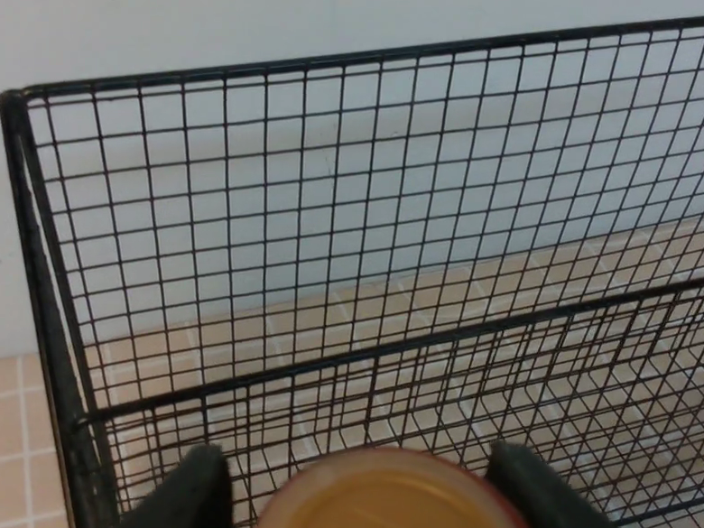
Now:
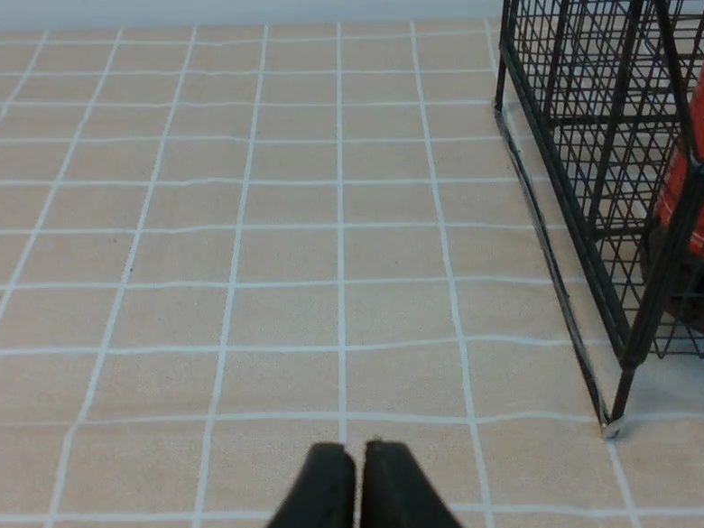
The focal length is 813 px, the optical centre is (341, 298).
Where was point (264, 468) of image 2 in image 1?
out of view
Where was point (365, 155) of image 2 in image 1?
out of view
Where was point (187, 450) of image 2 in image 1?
out of view
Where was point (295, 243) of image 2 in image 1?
out of view
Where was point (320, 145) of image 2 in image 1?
out of view
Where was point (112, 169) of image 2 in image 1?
out of view
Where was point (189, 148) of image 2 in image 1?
out of view
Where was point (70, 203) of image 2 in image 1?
out of view
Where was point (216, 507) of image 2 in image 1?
out of view
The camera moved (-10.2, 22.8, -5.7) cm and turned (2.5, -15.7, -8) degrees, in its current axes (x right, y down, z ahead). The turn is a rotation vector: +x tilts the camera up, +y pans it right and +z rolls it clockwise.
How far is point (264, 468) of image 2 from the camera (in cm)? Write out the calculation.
Same point in image 1: out of view, so can't triangulate
Estimated depth ≈ 27.0 cm
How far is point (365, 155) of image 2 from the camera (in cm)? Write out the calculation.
Same point in image 1: out of view, so can't triangulate
Estimated depth ≈ 42.1 cm
